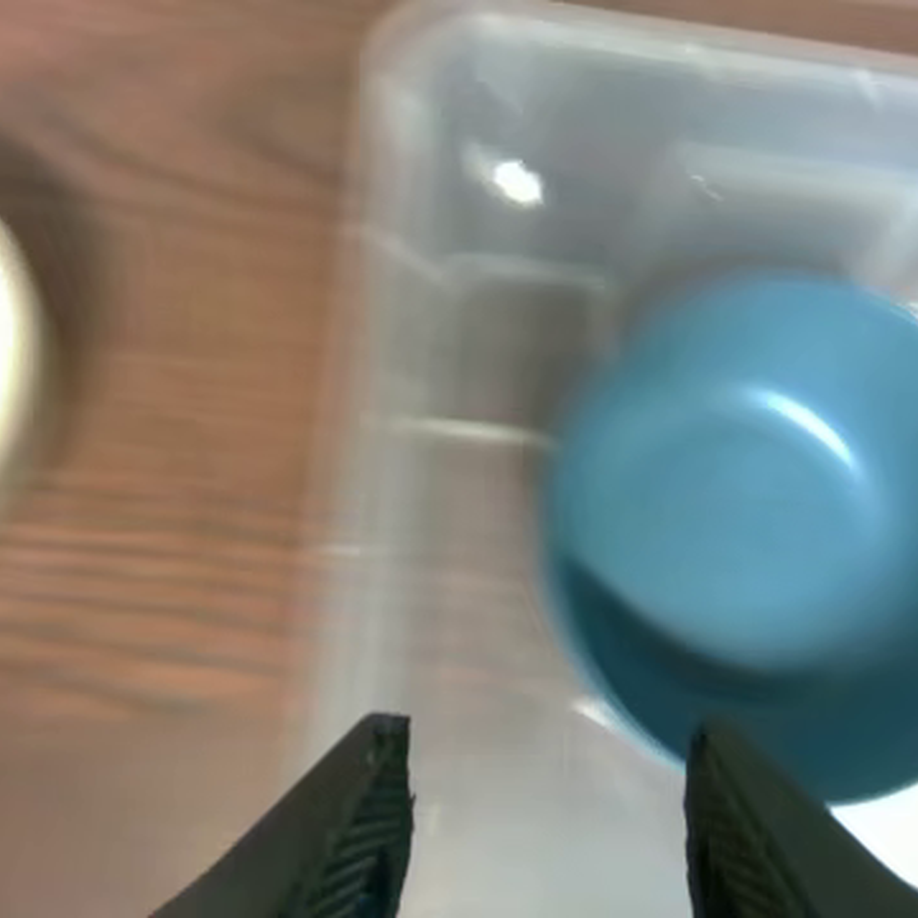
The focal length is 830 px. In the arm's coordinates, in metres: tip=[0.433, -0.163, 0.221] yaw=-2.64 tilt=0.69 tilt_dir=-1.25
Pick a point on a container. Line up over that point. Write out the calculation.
Container: pixel (610, 154)
Spot straight below the gripper: (437, 676)
Gap right in the image ~ 0.045 m
Gap up in the image ~ 0.167 m
Image right, in the arm's axes = (cos(yaw), sin(yaw)) = (cos(-2.64), sin(-2.64)) = (-0.877, -0.481)
Image up, in the arm's axes = (-sin(yaw), cos(yaw)) = (0.481, -0.877)
Move = gap right * image right + gap up * image up = 0.045 * (-0.877, -0.481) + 0.167 * (0.481, -0.877) = (0.041, -0.168) m
Goal = tip + move = (0.433, -0.163) + (0.041, -0.168) = (0.474, -0.331) m
Length of the move = sqrt(0.041**2 + (-0.168)**2) = 0.173 m
Lined up to begin with (within 0.02 m)? 0.173 >= 0.02, so no
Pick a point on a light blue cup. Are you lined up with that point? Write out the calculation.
Light blue cup: pixel (804, 557)
Spot straight below the gripper: (437, 676)
Gap right in the image ~ 0.132 m
Gap up in the image ~ 0.046 m
Image right, in the arm's axes = (cos(yaw), sin(yaw)) = (cos(-2.64), sin(-2.64)) = (-0.877, -0.481)
Image up, in the arm's axes = (-sin(yaw), cos(yaw)) = (0.481, -0.877)
Move = gap right * image right + gap up * image up = 0.132 * (-0.877, -0.481) + 0.046 * (0.481, -0.877) = (-0.094, -0.104) m
Goal = tip + move = (0.433, -0.163) + (-0.094, -0.104) = (0.339, -0.267) m
Length of the move = sqrt((-0.094)**2 + (-0.104)**2) = 0.140 m
Lined up (within 0.02 m)? 0.140 >= 0.02, so no
